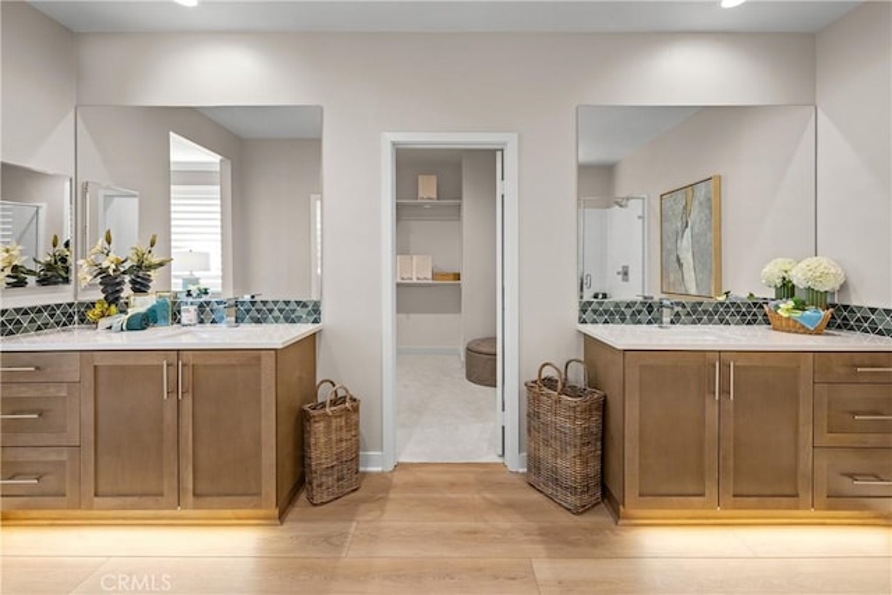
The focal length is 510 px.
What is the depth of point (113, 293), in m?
2.816
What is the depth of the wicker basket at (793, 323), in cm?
268.2
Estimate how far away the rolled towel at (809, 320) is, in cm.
255.5
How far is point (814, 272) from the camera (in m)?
2.654
